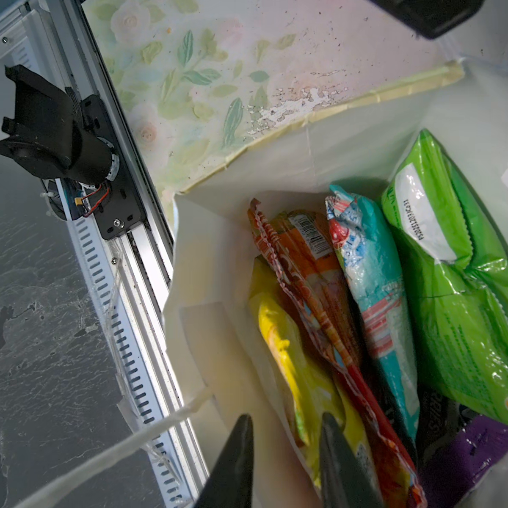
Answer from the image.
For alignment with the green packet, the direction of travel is right.
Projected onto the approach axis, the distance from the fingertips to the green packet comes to 0.06 meters.
